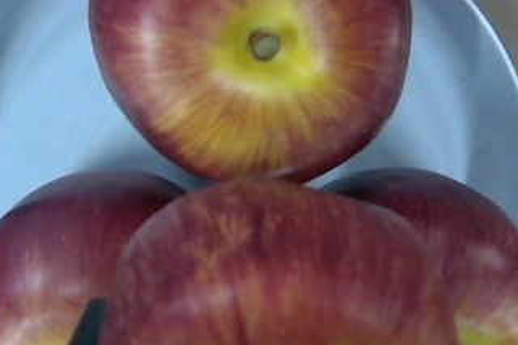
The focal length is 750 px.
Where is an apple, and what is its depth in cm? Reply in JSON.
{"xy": [250, 5], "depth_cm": 16.5}
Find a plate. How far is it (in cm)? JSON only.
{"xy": [23, 112], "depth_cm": 23.7}
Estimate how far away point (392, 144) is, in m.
0.235
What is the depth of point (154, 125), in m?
0.173
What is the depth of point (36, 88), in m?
0.236
